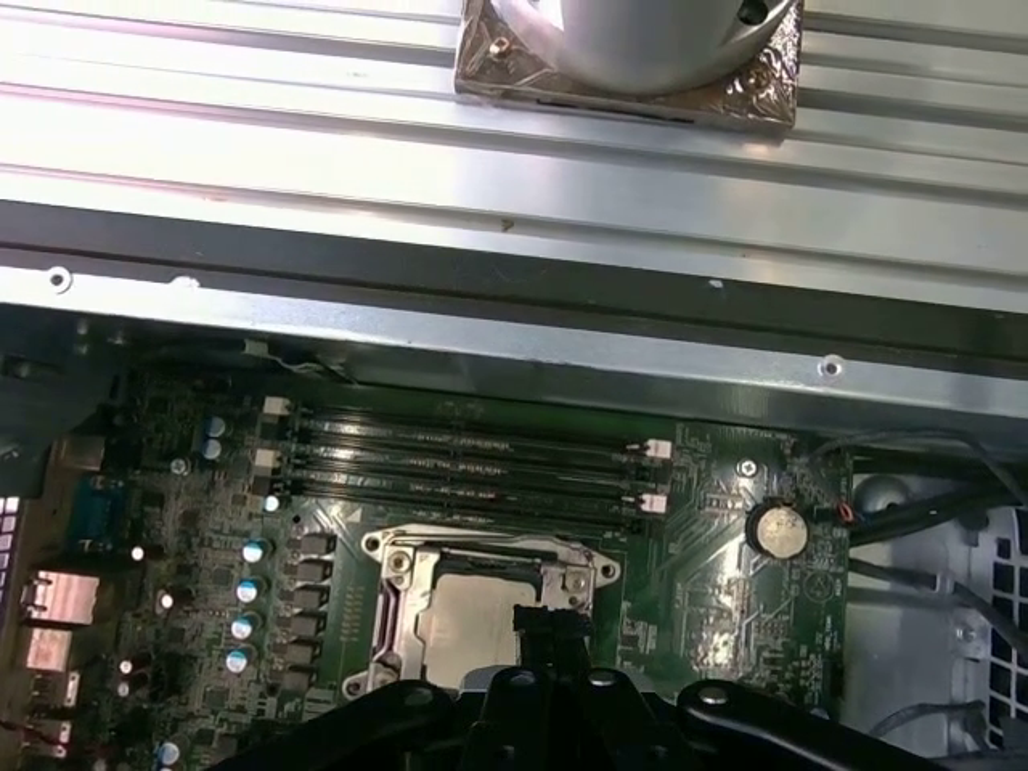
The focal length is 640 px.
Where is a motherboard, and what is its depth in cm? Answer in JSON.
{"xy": [291, 545], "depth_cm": 25.7}
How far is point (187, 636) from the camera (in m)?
0.253
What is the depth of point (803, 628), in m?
0.255
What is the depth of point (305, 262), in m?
0.114
